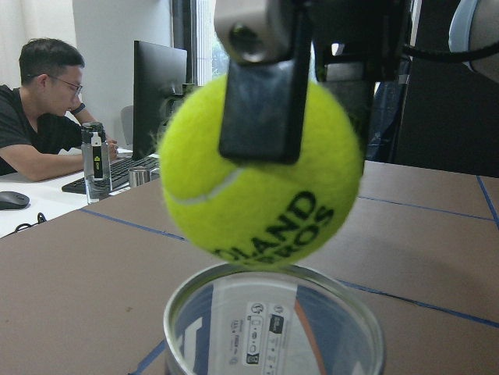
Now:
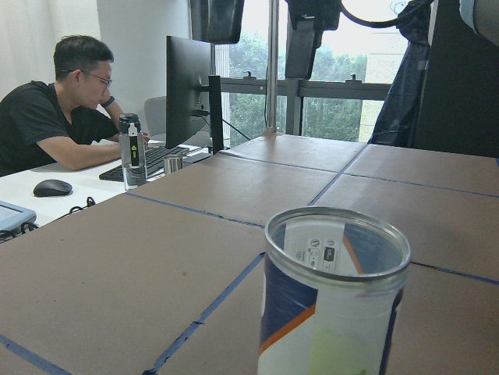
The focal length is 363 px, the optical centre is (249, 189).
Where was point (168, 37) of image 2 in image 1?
[136, 43]
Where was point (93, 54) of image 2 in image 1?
[61, 58]
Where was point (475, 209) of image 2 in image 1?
[456, 232]
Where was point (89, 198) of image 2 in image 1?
[39, 215]
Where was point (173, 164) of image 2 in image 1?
[139, 177]
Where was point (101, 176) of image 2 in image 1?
[64, 188]
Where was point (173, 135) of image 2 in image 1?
[141, 146]
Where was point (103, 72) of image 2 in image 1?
[72, 77]
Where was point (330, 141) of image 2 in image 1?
hidden
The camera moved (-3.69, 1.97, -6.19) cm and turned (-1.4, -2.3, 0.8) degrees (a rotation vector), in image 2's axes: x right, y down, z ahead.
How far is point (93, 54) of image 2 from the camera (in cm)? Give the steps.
In image 1: (61, 58)
Lens distortion: small
Corrected for the turn = (61, 58) rotated by (1.4, 2.3, -0.8) degrees = (76, 53)
Shift in x = 76 − 93 = -17 px
Pixels from centre = 76 − 249 = -173 px
Depth = (focal length × move right − pixels from centre × move ahead) / shift = (363 × (-3.69) − (-173) × (-6.19)) / (-17) = (-1339.47 − 1070.87) / (-17) = -2410.34 / (-17) = 141.8 cm
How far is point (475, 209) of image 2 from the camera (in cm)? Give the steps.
In image 1: (456, 232)
Lens distortion: small
Corrected for the turn = (456, 232) rotated by (1.4, 2.3, -0.8) degrees = (476, 221)
Shift in y = 221 − 209 = 12 px
Pixels from centre = 221 − 189 = 32 px
Depth = (focal length × move down − pixels from centre × move ahead) / shift = (363 × 1.97 − 32 × (-6.19)) / 12 = (715.11 − (-198.08)) / 12 = 913.19 / 12 = 76.1 cm
